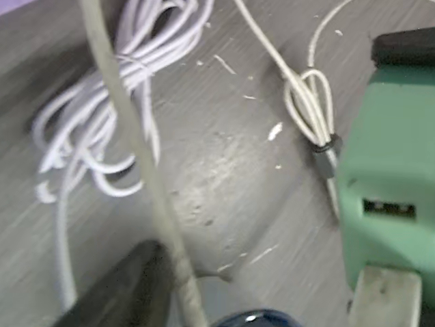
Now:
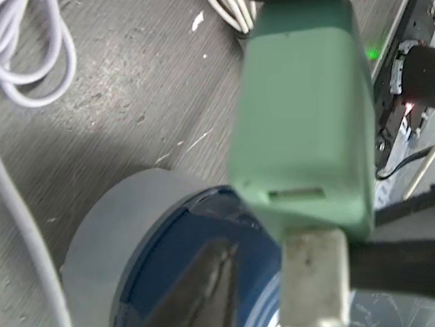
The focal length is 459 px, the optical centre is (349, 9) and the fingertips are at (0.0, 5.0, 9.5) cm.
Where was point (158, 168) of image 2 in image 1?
[218, 278]
